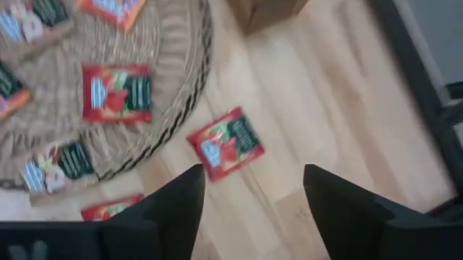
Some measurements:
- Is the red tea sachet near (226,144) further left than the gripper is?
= Yep
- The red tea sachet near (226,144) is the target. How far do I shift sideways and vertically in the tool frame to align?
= 0.019 m to the left, 0.059 m down
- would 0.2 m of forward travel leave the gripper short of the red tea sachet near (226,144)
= Nope
